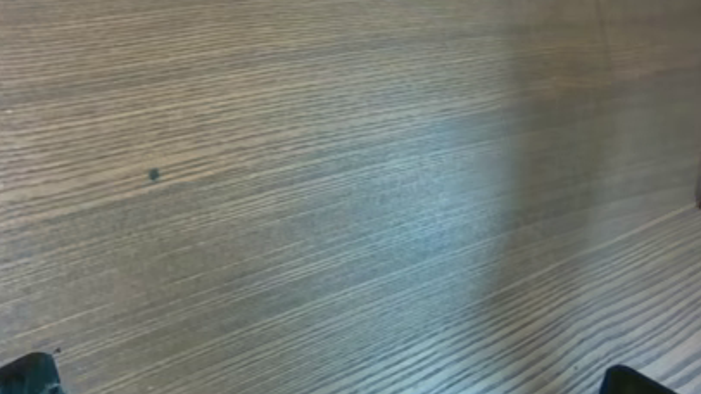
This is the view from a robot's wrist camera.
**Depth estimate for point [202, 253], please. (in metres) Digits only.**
0.281

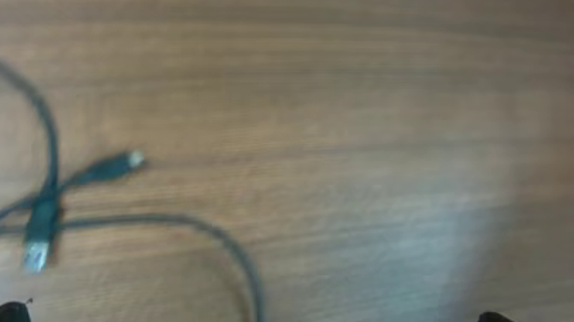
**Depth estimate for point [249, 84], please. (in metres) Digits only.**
0.322

